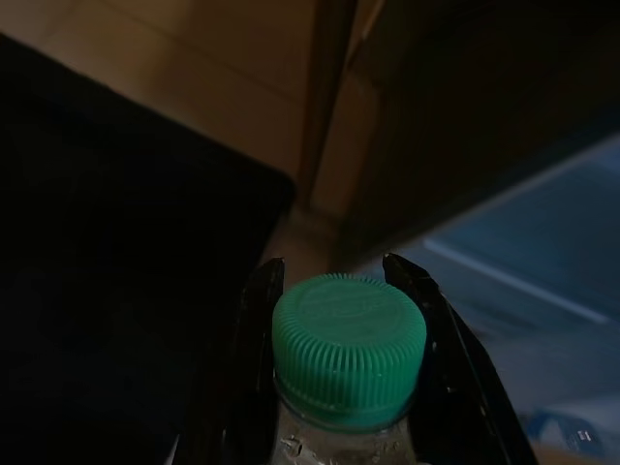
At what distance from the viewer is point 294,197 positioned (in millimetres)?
821

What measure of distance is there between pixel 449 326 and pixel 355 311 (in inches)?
0.83

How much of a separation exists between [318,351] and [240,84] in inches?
35.02

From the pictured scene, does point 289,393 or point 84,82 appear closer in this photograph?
point 289,393

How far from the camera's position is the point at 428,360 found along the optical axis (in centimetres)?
7.0

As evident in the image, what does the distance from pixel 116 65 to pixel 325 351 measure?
3.142ft

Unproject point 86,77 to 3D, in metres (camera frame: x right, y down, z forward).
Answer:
(-0.461, -0.314, 0.801)

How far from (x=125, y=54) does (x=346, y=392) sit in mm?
977

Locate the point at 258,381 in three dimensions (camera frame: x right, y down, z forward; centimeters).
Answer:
(-0.9, 2.6, 6.8)

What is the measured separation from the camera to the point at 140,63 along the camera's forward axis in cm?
85.1

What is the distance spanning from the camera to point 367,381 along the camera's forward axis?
0.204ft

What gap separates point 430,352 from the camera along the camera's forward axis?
7.1cm

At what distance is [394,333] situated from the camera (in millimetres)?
66

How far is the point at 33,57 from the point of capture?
78.9cm

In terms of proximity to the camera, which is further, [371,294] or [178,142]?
[178,142]

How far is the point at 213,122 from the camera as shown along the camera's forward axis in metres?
0.843

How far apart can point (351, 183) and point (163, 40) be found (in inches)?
20.88

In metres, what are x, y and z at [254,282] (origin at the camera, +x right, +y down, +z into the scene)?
(-0.013, 0.011, 0.090)

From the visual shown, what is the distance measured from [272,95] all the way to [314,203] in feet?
0.878

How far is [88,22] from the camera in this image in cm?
85.7

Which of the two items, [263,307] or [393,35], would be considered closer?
[263,307]
